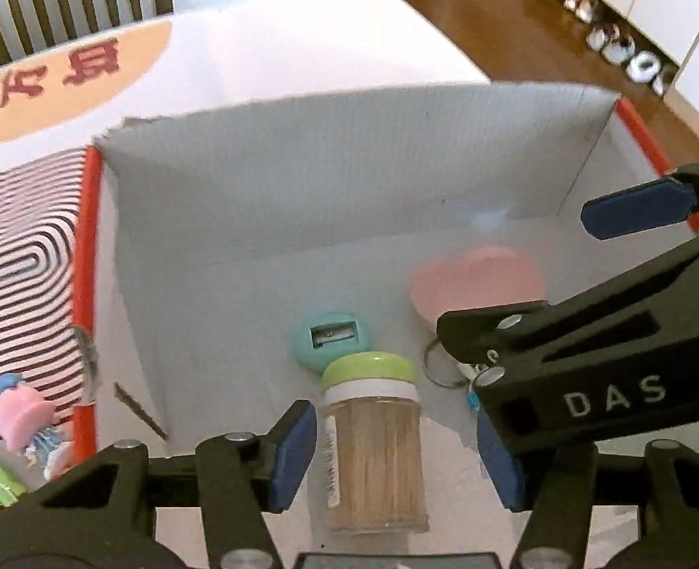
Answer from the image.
Point (x=661, y=351) is how far from the camera? (in inches)
=> 3.1 inches
Between point (x=243, y=348) and point (x=457, y=329), what's closest to the camera?
=> point (x=457, y=329)
Which is at less depth: point (x=600, y=44) or point (x=148, y=269)?
=> point (x=148, y=269)
Point (x=518, y=45) or point (x=447, y=269): which one is farther away from the camera?
=> point (x=518, y=45)
